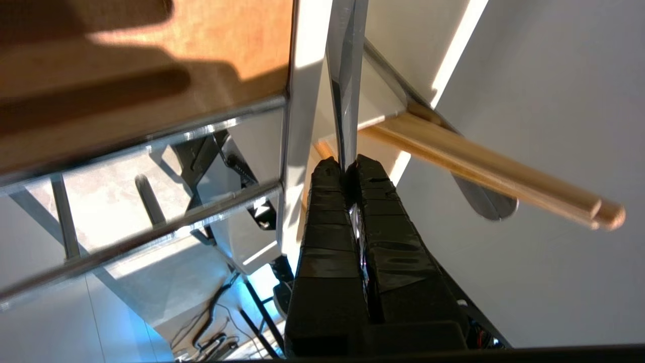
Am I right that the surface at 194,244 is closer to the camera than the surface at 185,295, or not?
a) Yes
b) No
a) Yes
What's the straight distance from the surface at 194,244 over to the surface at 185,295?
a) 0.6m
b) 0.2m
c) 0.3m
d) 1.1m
c) 0.3m
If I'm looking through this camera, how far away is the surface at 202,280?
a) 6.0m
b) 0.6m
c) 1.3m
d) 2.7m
c) 1.3m
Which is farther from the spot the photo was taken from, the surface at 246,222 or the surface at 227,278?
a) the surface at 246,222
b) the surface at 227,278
b) the surface at 227,278
